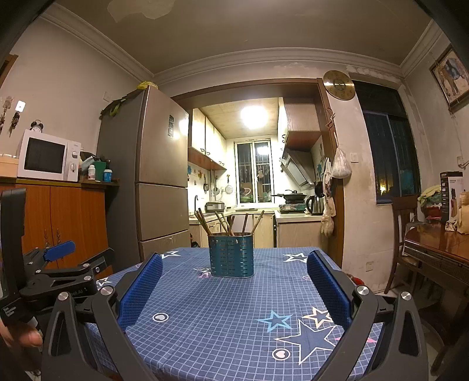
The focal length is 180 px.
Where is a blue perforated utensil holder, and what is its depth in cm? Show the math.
Pixel: (232, 254)
Edges: (209, 255), (253, 254)
Size in the image = √((253 - 209)² + (255 - 254)²) = 44 px
Real size ≈ 14.3 cm
Distance from the camera = focal length · real size / size in the image = 180 · 14.3 / 44 = 58.5 cm
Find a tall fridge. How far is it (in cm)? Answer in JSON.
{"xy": [144, 140], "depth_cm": 98.8}
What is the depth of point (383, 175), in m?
1.291
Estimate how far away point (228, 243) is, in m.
0.552
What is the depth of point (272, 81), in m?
1.461
